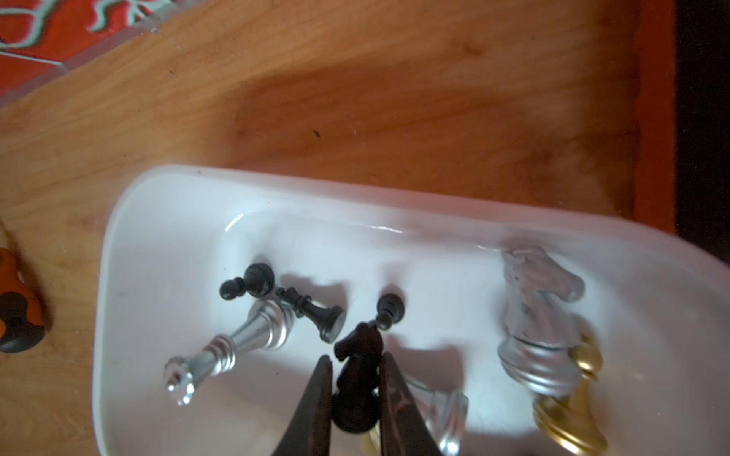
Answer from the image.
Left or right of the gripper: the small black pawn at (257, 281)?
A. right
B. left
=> B
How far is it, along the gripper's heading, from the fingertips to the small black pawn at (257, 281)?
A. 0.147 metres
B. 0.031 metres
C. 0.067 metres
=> C
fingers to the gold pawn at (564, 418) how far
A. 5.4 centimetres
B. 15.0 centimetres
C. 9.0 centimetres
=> C
